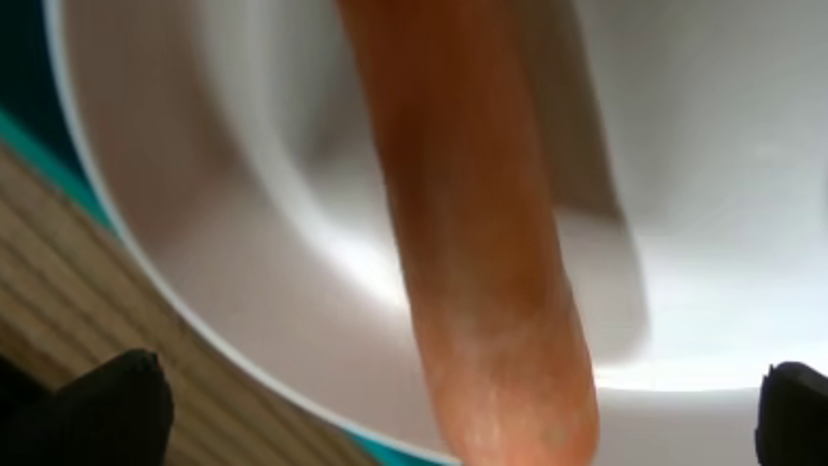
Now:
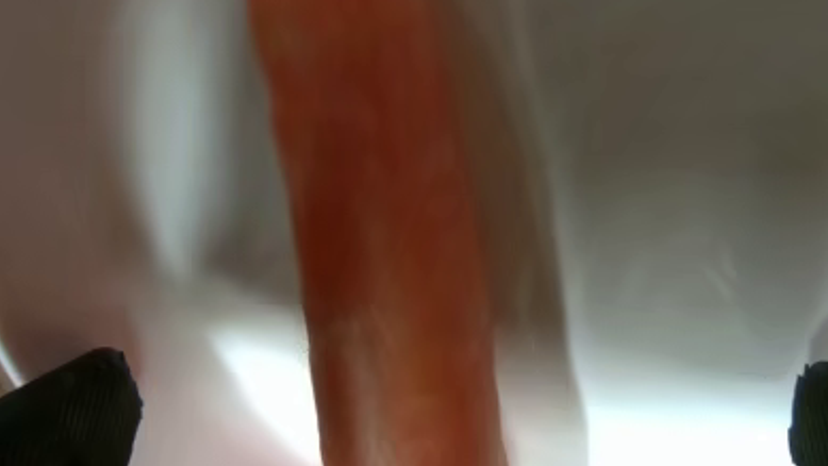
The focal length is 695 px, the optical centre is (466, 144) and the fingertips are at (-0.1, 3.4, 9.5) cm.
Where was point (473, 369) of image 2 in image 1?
[537, 240]
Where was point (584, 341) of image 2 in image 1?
[637, 205]
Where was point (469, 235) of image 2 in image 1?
[528, 100]
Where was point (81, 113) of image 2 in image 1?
[170, 18]
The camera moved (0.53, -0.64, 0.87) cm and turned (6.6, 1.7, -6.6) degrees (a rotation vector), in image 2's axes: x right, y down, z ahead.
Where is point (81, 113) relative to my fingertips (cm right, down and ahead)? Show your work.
In image 1: (170, 18)
Lens distortion: small
Corrected for the turn = (170, 18) rotated by (-6.6, -1.7, 6.6) degrees = (162, 64)
Shift in x = 162 - 81 = 81 px
Pixels from centre = 162 - 466 = -304 px
Depth = (focal length * move right - pixels from centre * move ahead) / shift = (695 * 0.53 - (-304) * 0.87) / 81 = (368.35 - (-264.48)) / 81 = 632.83 / 81 = 7.8 cm
Right of the camera = (x - centre x) * depth / focal length = (81 - 466) * 7.8 / 695 = -4.3 cm
Down from the camera = (y - centre y) * depth / focal length = (113 - 144) * 7.8 / 695 = -0.3 cm
Offset = (right, down, depth) - fingertips = (-4.3, -0.3, 7.8) - (-0.1, 3.4, 9.5) = (-4.2, -3.7, -1.7) cm
Between the fingers? no
